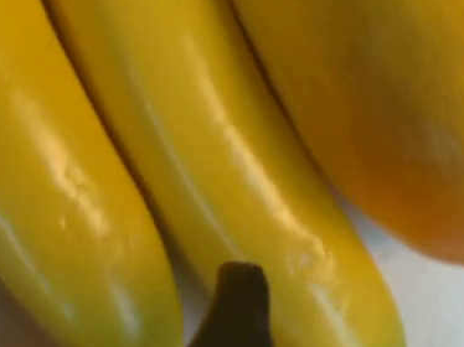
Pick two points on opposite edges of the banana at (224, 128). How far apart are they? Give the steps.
Actual span: about 3.4 cm
Opposite edges: (134, 169), (277, 105)
Apparent span = sqrt((277 - 134)^2 + (169 - 105)^2) = 157 px
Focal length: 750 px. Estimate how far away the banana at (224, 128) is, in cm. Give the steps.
Distance = focal length * actual span / apparent span = 750 * 3.4 / 157 = 16.2 cm
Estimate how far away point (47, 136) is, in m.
0.146
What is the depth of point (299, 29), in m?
0.146
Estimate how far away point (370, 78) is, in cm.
14.2
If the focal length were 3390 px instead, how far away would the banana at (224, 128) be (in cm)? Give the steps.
Distance = focal length * actual span / apparent span = 3390 * 3.4 / 157 = 73.4 cm
